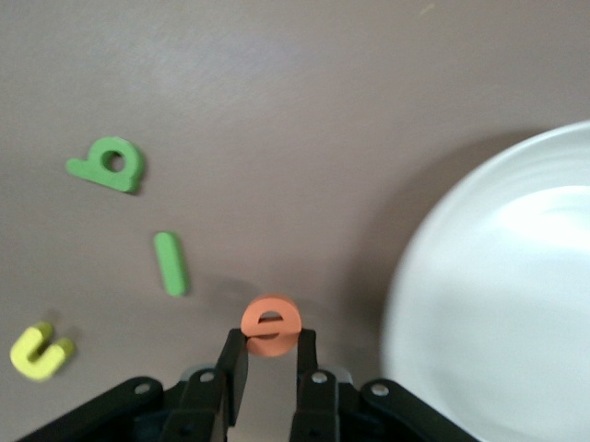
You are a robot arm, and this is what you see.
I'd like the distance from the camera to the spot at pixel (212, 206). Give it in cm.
It's roughly 18.1 cm from the lens.
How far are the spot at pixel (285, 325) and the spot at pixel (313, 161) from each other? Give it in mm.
The distance is about 81 mm.
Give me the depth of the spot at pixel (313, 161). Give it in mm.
About 179 mm from the camera.
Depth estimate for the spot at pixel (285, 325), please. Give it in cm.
About 15.0 cm.
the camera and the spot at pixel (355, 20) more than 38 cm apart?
No.
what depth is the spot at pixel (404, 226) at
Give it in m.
Estimated at 0.182 m.
